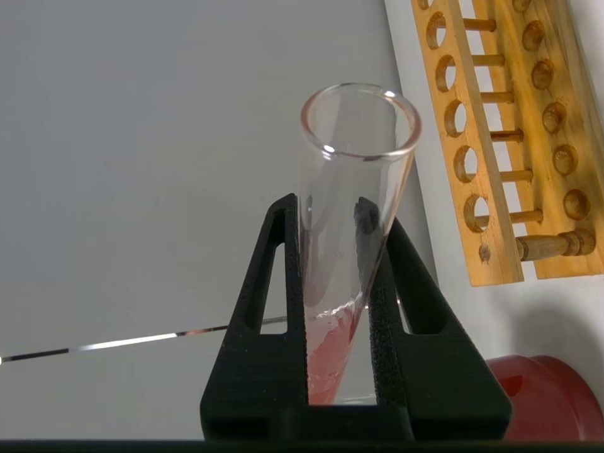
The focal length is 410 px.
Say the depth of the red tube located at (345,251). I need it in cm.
9.6 cm.

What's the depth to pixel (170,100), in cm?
42.7 cm.

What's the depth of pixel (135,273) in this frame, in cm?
39.3 cm.

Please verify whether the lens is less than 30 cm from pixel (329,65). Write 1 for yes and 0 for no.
0

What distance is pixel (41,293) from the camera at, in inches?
14.8 in.

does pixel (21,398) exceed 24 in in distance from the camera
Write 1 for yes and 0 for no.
0

